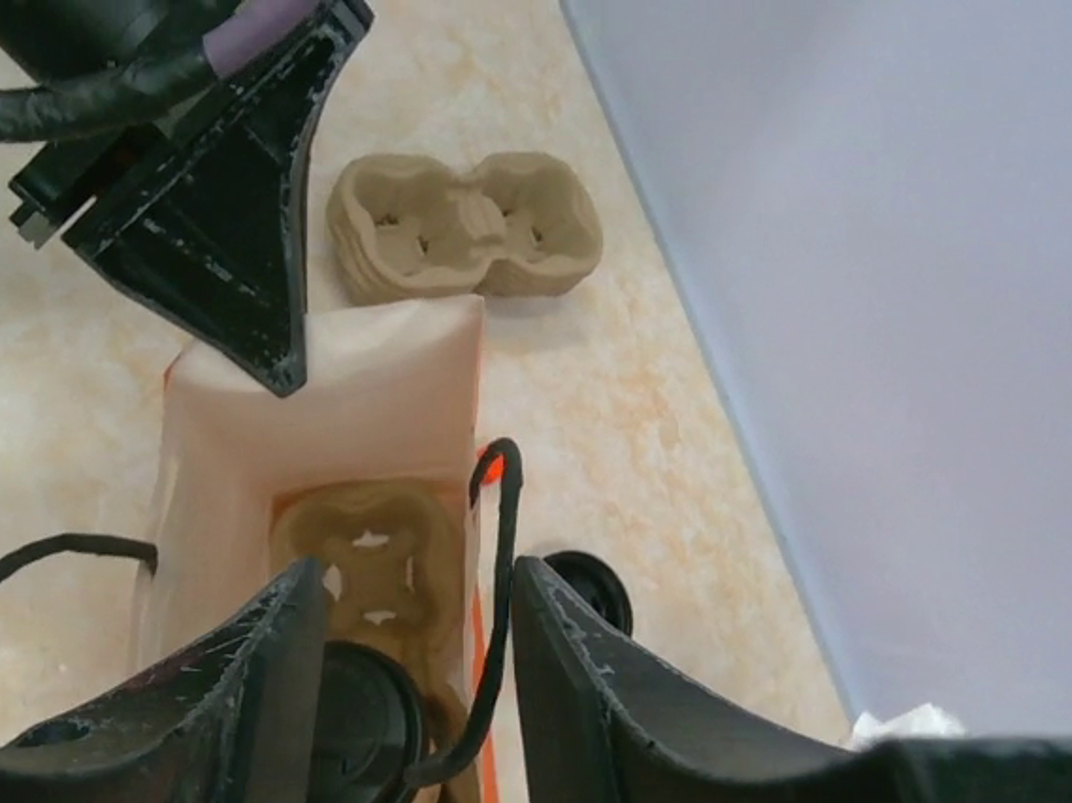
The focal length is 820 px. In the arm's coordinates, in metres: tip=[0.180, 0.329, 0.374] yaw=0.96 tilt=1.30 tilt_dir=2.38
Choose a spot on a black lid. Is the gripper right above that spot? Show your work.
Black lid: at (370, 743)
Spot straight below the gripper: (106, 716)
Offset right in the picture ~ 0.092 m
Offset up in the picture ~ -0.018 m
Picture right, in the arm's axes = (cos(yaw), sin(yaw)) = (cos(0.96), sin(0.96)) = (0.574, 0.819)
Picture up, in the arm's axes = (-sin(yaw), cos(yaw)) = (-0.819, 0.574)
Move = offset right * picture right + offset up * picture up = 0.092 * (0.574, 0.819) + (-0.018) * (-0.819, 0.574) = (0.068, 0.065) m
Goal = tip + move = (0.180, 0.329) + (0.068, 0.065) = (0.248, 0.394) m
Length of the move = sqrt(0.068**2 + 0.065**2) = 0.094 m
Lined up (within 0.02 m)? 0.094 >= 0.02, so no
